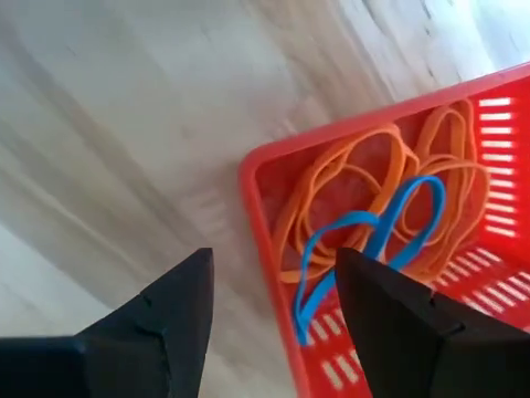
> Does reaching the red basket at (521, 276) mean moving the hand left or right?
right
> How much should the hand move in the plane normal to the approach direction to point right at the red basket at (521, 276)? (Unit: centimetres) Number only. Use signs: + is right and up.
12.9, -4.6
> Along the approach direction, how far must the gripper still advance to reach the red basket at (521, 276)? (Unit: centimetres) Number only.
6.0
